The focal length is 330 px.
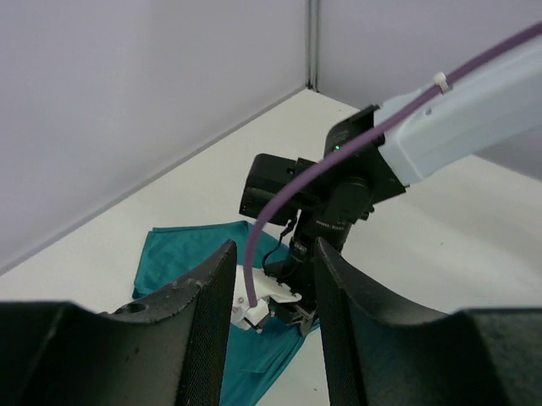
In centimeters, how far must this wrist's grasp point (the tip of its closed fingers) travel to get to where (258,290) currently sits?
18.9

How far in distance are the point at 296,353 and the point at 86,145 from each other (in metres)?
0.49

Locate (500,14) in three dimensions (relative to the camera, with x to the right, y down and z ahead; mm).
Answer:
(394, -334, 577)

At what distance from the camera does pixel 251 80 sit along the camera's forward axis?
793mm

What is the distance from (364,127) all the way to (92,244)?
0.52 m

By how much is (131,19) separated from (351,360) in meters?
0.62

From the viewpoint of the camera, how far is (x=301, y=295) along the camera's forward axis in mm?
350

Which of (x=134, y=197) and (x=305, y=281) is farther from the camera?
(x=134, y=197)

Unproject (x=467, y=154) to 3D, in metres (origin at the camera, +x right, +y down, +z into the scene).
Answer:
(0.146, -0.038, 0.251)

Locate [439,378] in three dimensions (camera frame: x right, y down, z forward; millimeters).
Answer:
(19, 20, 39)

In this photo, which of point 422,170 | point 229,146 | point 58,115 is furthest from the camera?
point 229,146

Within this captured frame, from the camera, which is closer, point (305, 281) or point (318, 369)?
point (305, 281)

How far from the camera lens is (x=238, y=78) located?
29.86 inches

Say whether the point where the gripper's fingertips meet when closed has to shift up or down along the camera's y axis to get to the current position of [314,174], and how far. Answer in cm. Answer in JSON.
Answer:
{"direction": "up", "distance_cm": 4.4}

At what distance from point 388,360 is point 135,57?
640 mm

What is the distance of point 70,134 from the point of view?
548mm

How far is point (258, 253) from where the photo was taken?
54.8 centimetres

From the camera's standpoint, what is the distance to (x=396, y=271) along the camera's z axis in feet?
1.67

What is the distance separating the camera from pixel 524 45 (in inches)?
8.51

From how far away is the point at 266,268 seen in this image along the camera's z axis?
0.38 metres

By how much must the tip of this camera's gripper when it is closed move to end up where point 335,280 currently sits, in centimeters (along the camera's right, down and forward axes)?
(1.9, 0.3, -5.2)

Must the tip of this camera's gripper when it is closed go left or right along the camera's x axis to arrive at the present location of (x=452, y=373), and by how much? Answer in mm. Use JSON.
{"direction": "right", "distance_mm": 21}

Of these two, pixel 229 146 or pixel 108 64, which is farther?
pixel 229 146

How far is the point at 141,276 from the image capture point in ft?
1.74

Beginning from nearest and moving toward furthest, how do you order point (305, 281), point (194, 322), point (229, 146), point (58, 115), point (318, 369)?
point (194, 322)
point (305, 281)
point (318, 369)
point (58, 115)
point (229, 146)

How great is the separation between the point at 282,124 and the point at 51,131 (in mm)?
468

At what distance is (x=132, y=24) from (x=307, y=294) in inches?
20.07
